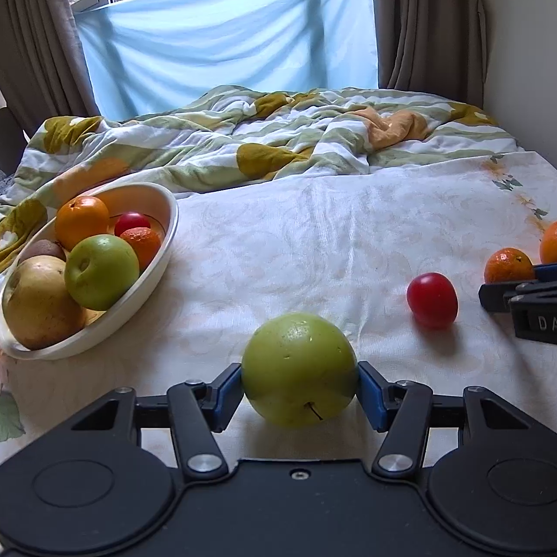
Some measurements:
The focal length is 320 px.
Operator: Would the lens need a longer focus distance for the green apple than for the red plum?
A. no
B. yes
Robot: A
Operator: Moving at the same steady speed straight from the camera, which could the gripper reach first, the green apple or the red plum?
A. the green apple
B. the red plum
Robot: A
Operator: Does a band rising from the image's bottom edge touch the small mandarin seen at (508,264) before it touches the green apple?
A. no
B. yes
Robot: A
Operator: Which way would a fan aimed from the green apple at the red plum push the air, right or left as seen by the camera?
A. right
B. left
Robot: A
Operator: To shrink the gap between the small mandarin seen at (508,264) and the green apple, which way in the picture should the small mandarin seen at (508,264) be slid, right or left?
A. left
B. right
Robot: A
